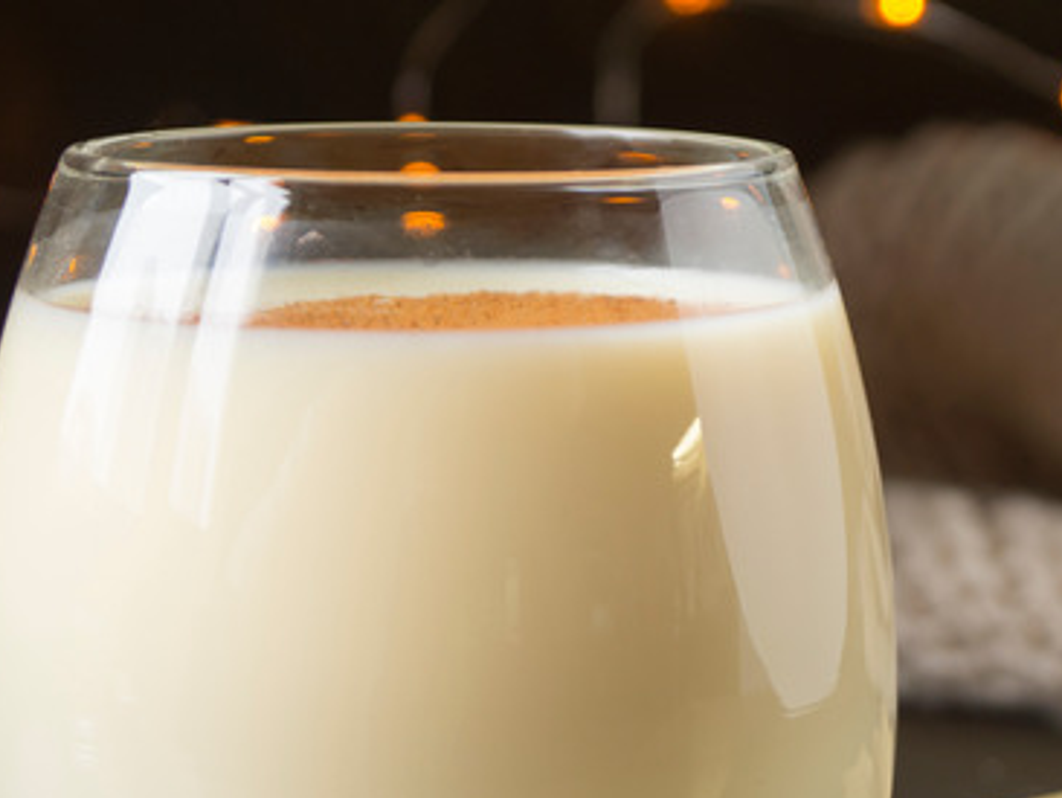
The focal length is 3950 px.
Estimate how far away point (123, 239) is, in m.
0.352
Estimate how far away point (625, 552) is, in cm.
34.4
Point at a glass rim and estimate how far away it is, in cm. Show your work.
Position in the image: (628, 143)
Opposite edges: (65, 155), (790, 161)
Size in pixels = sqrt((790 - 65)^2 + (161 - 155)^2) = 725 px
True size ≈ 6.7 cm
Distance from the camera = focal length * true size / size in pixels = 3950 * 6.7 / 725 = 36.5 cm
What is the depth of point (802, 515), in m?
0.356
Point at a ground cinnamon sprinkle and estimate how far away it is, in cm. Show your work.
Position in the image: (468, 309)
Opposite edges: (253, 320), (677, 309)
Size in pixels = sqrt((677 - 253)^2 + (320 - 309)^2) = 424 px
True size ≈ 3.8 cm
Distance from the camera = focal length * true size / size in pixels = 3950 * 3.8 / 424 = 35.4 cm
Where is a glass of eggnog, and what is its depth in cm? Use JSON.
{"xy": [430, 654], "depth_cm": 33.9}
